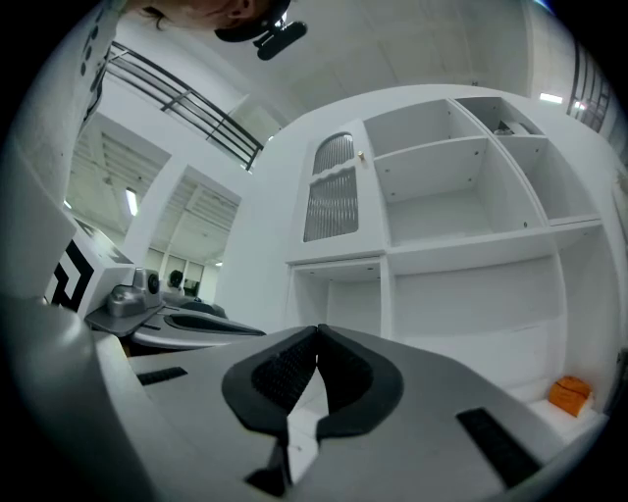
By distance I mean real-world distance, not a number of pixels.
Q: What is the Euclidean distance between the point at (x=289, y=340) and the point at (x=438, y=304)?
A: 21.5 in
Q: What's the depth of the point at (x=337, y=325) in this frame?
A: 22.3 in
Q: please estimate depth for the point at (x=362, y=225)
A: 14.1 in
Q: distance the point at (x=280, y=170) and the point at (x=339, y=159)
A: 45.6 in
Q: the depth at the point at (x=339, y=159)?
A: 19.8 in
Q: Range to the point at (x=310, y=290)?
A: 20.7 in
